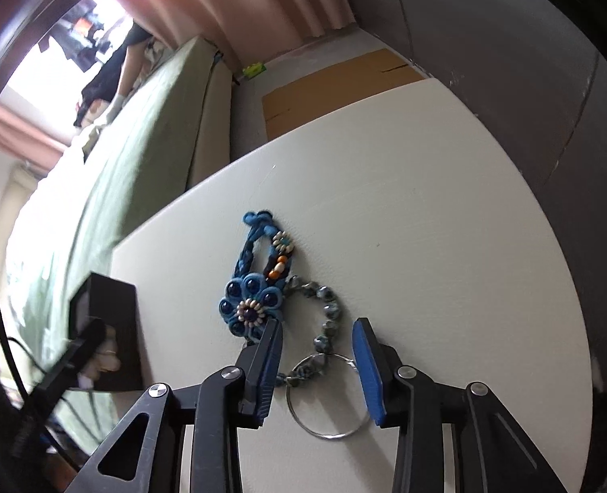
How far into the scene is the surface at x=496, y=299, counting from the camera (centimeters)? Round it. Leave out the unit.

10

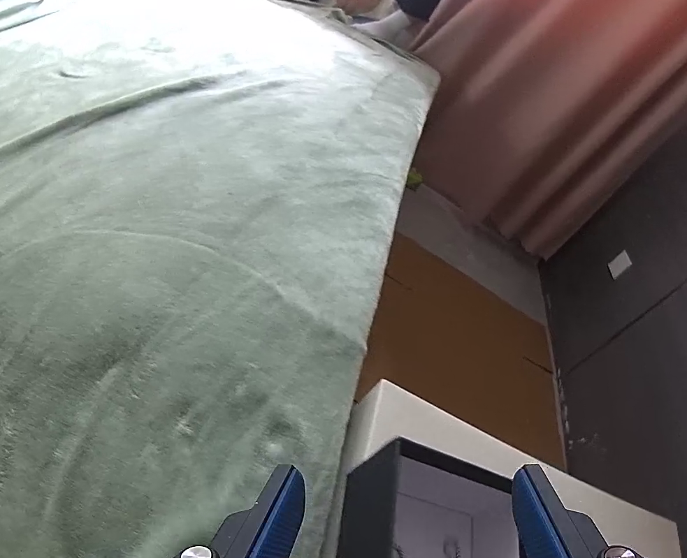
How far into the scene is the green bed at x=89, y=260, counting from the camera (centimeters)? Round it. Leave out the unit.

26

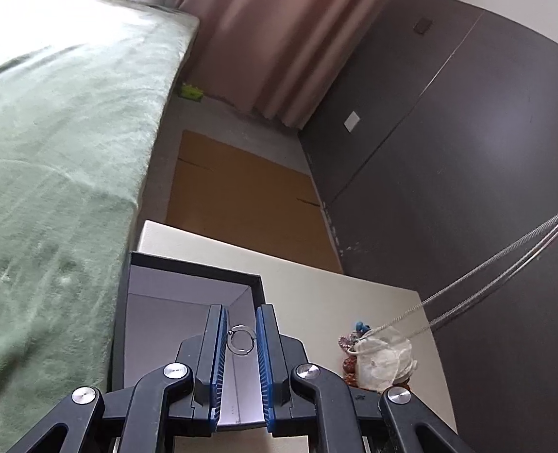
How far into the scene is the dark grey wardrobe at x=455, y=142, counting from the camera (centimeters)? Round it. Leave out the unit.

84

